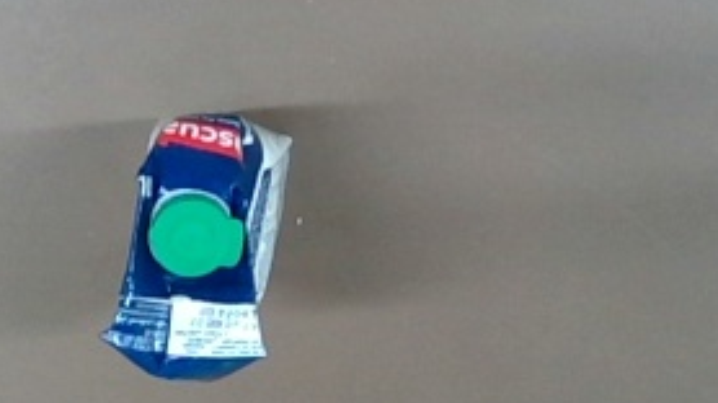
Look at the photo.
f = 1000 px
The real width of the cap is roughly four centimetres.
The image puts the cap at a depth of thirty-eight centimetres.
